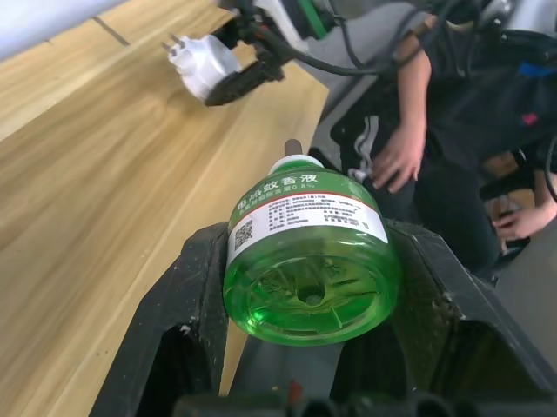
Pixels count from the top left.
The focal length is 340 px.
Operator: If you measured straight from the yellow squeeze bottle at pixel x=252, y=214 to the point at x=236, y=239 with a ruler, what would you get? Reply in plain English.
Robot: The camera can't see the yellow squeeze bottle from here.
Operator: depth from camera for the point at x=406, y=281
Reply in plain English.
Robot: Along the camera's viewing axis, the point at x=406, y=281 is 7.6 centimeters out.
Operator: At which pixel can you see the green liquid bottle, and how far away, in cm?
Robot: x=306, y=261, 7.2 centimeters
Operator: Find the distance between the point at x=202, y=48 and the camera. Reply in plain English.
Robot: The camera sees the point at x=202, y=48 at a depth of 32.1 centimeters.
